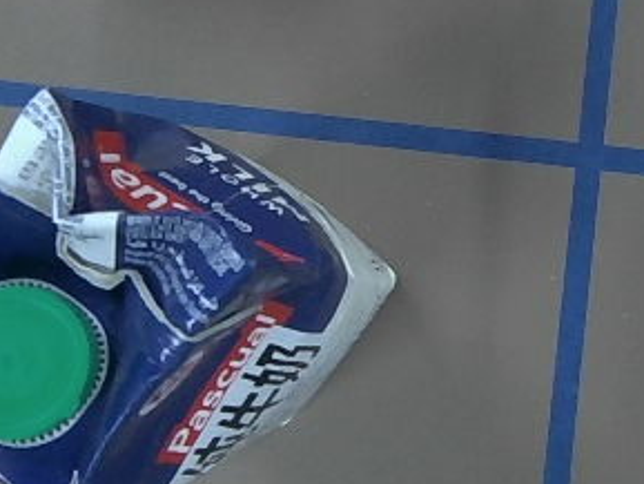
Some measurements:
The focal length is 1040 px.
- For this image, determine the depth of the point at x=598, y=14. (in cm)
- approximately 39 cm
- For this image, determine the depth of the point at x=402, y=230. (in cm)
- approximately 40 cm
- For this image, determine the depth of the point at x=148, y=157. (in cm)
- approximately 26 cm
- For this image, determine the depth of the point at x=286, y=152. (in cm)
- approximately 41 cm
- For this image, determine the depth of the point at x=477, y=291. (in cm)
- approximately 39 cm
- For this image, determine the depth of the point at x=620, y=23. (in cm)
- approximately 39 cm
